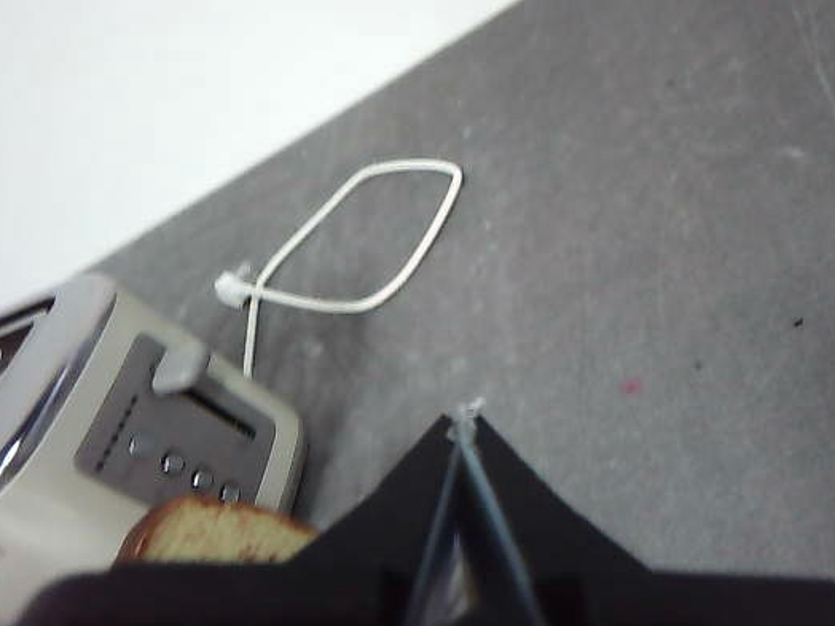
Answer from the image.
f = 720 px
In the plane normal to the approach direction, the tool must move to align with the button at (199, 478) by 5.8 in to the left and 6.5 in down.
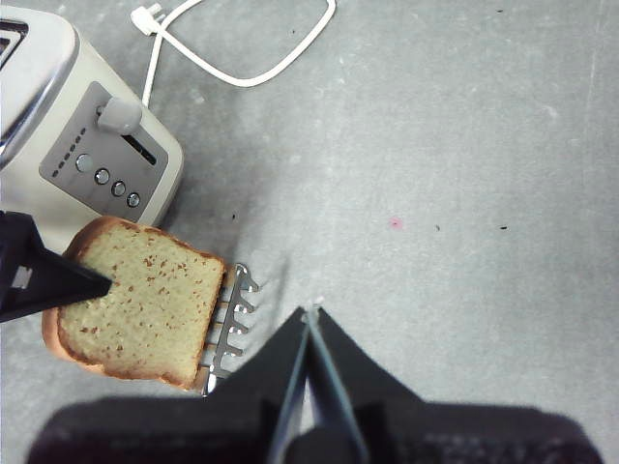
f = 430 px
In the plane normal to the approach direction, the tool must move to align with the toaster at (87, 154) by 6.7 in to the left and 0.3 in up.
